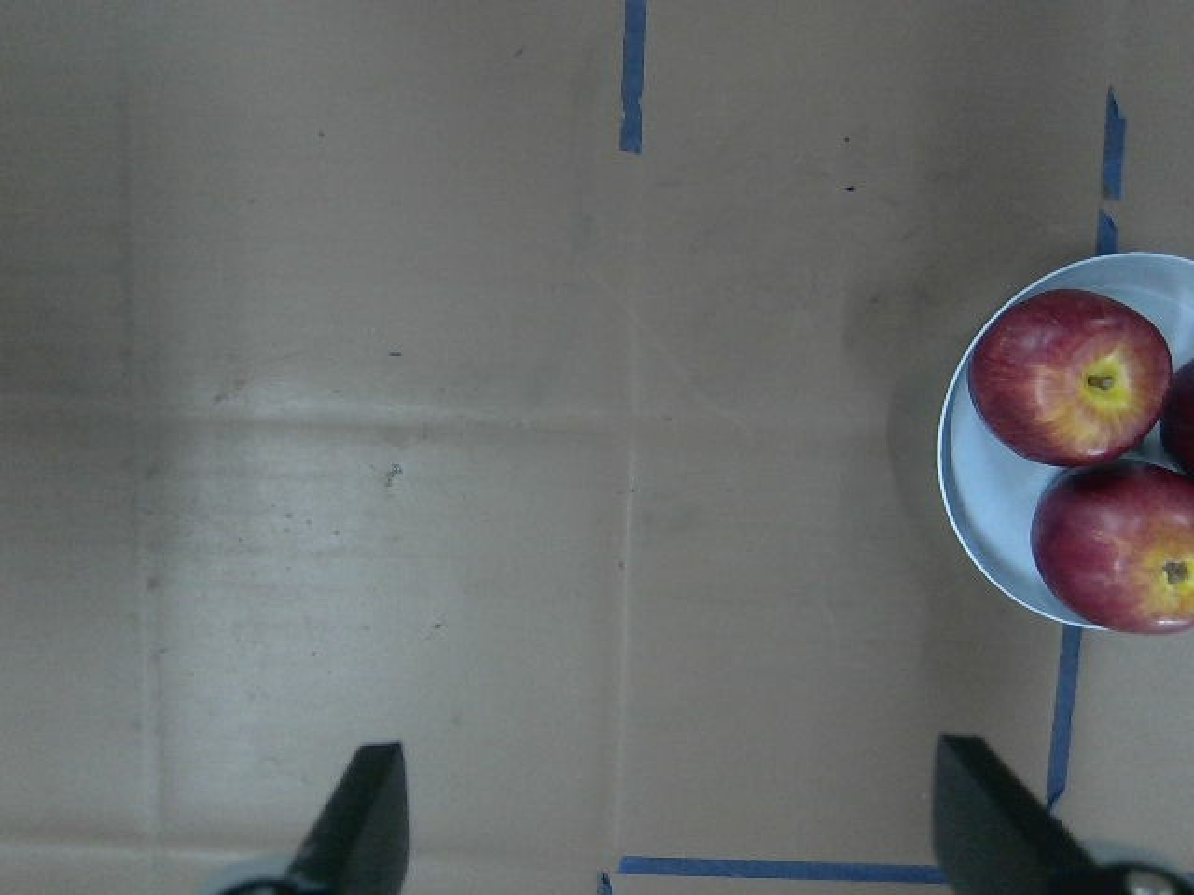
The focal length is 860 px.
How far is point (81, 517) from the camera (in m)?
0.44
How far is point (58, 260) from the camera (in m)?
0.43
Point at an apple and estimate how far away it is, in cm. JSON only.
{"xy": [1071, 371], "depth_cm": 35.9}
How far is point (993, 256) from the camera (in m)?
0.42
